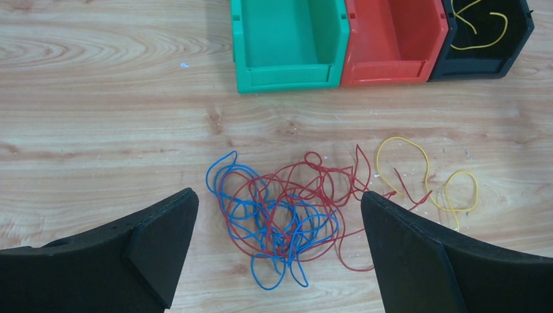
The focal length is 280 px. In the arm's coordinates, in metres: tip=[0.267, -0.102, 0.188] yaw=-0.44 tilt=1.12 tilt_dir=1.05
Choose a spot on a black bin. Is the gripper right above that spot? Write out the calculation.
Black bin: pixel (484, 62)
Where the gripper would land: (256, 212)
Error right in the picture ≈ 0.286 m
Error up in the picture ≈ 0.196 m
Picture right, in the arm's axes = (cos(yaw), sin(yaw)) = (cos(-0.44), sin(-0.44)) = (0.905, -0.426)
Picture up, in the arm's axes = (-sin(yaw), cos(yaw)) = (0.426, 0.905)
Move = error right × picture right + error up × picture up = 0.286 × (0.905, -0.426) + 0.196 × (0.426, 0.905) = (0.342, 0.056) m
Goal = tip + move = (0.267, -0.102) + (0.342, 0.056) = (0.609, -0.046) m
Length of the move = √(0.342² + 0.056²) = 0.347 m
Lined up (within 0.02 m)? 0.347 ≥ 0.02, so no
